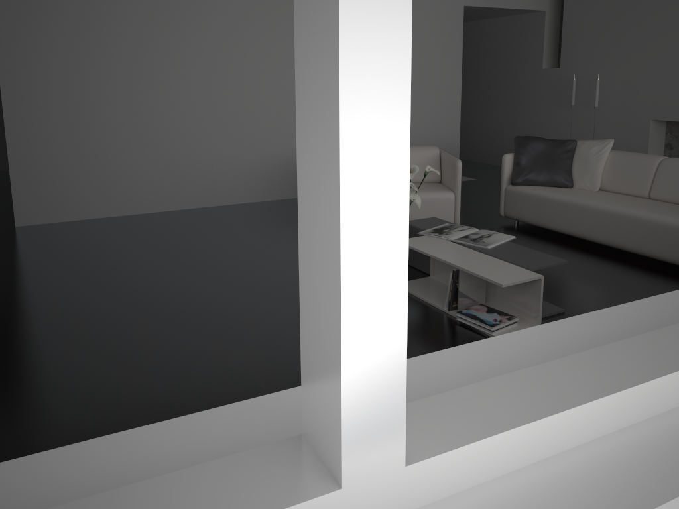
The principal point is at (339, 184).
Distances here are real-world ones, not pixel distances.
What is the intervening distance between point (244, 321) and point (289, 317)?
0.26m

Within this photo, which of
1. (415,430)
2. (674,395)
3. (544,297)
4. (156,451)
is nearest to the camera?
(415,430)

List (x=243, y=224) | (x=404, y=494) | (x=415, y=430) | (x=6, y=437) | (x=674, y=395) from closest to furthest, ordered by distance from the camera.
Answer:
(x=404, y=494)
(x=415, y=430)
(x=674, y=395)
(x=6, y=437)
(x=243, y=224)

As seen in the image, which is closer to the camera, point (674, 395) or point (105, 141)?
point (674, 395)

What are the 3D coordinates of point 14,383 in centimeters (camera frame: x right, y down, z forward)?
(-149, 91, 267)

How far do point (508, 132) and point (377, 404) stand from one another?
28.5 feet

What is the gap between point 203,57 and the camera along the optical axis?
6063 mm

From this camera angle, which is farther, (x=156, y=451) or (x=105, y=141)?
(x=105, y=141)

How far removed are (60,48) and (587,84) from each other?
615 centimetres

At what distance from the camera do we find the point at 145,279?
405 cm

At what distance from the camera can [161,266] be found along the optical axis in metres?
4.32

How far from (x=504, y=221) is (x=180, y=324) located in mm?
3446

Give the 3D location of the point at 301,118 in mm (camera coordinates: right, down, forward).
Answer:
(-42, -72, 640)

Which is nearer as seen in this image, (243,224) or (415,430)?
(415,430)

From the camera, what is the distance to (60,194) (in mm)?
5661

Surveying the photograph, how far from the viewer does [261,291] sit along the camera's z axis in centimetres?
381

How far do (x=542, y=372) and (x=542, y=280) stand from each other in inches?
95.1

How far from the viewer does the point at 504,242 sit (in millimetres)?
3757

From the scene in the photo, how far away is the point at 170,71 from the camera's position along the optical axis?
5.94 metres

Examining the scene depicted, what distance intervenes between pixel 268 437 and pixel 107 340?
259cm

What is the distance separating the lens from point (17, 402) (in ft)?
8.24

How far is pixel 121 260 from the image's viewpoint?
4489 mm

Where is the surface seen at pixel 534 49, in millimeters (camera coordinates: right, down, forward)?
(2762, -1912, 8257)
